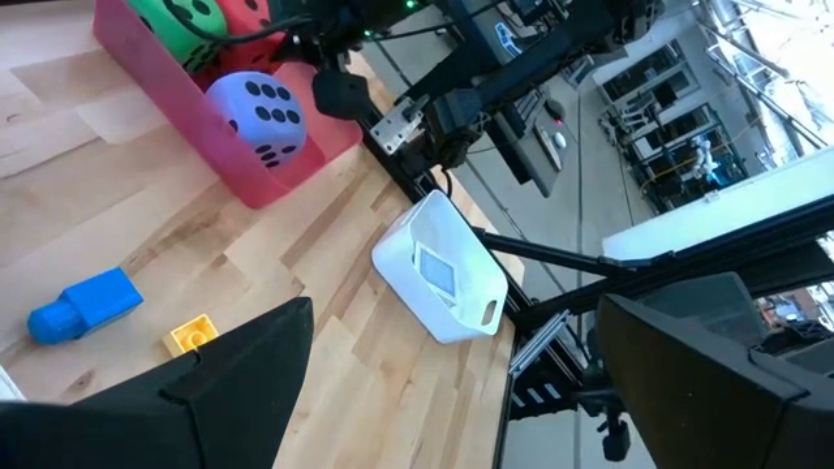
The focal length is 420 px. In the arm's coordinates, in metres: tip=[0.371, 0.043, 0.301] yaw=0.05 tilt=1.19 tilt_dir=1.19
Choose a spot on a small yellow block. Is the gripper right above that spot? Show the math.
Small yellow block: pixel (196, 332)
Spot straight below the gripper: (100, 461)
Error right in the image ~ 0.025 m
Error up in the image ~ 0.096 m
Image right, in the arm's axes = (cos(yaw), sin(yaw)) = (cos(0.05), sin(0.05)) = (0.999, 0.050)
Image up, in the arm's axes = (-sin(yaw), cos(yaw)) = (-0.050, 0.999)
Move = error right * image right + error up * image up = 0.025 * (0.999, 0.050) + 0.096 * (-0.050, 0.999) = (0.020, 0.097) m
New position = tip + move = (0.371, 0.043) + (0.020, 0.097) = (0.391, 0.140) m
Distance to move = sqrt(0.020**2 + 0.097**2) = 0.099 m
Lined up (within 0.02 m)? 0.099 >= 0.02, so no
